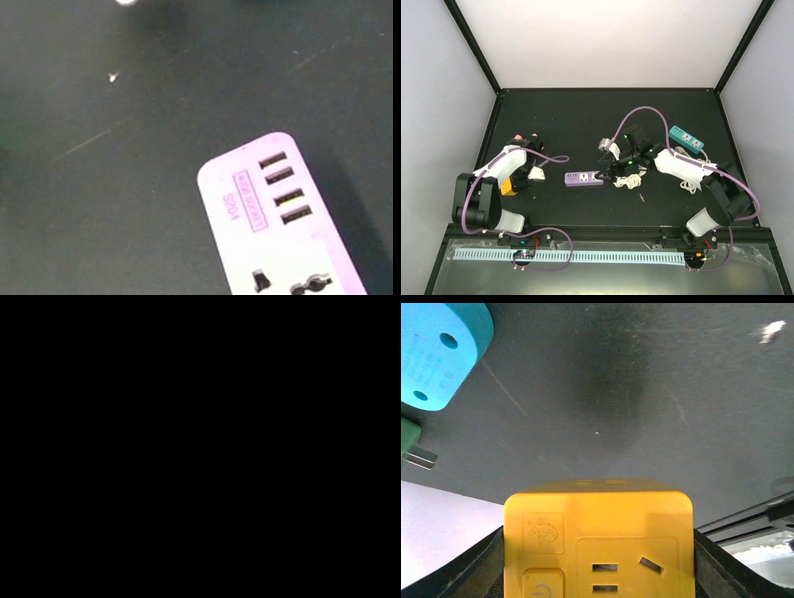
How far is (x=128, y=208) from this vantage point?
297 millimetres

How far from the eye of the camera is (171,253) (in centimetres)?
26.9

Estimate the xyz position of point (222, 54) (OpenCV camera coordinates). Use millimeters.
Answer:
(16, -57, 342)

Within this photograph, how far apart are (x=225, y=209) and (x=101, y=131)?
134 millimetres

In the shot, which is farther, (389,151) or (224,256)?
(389,151)

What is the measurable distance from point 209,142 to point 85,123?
3.78 inches

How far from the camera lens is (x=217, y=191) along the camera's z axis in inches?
9.63

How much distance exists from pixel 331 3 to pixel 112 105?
0.15 metres

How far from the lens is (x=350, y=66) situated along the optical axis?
29.8cm

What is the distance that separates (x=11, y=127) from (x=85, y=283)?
0.15 meters

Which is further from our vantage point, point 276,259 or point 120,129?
point 120,129

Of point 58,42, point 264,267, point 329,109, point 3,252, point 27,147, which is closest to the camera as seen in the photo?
point 264,267

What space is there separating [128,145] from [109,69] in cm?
7.5

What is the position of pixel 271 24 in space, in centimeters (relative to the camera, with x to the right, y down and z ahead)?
(4.5, -7.4, 34.1)

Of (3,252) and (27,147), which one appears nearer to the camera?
(3,252)

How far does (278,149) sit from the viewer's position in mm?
247

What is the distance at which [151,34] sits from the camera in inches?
15.00

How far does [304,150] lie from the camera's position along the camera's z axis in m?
0.28

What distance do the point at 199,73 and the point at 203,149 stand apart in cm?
5.9

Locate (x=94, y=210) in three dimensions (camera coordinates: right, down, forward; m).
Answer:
(-0.060, 0.037, 0.306)

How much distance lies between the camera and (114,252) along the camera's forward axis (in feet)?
0.93

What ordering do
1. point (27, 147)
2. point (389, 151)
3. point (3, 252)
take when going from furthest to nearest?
1. point (27, 147)
2. point (3, 252)
3. point (389, 151)

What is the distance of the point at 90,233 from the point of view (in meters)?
0.30
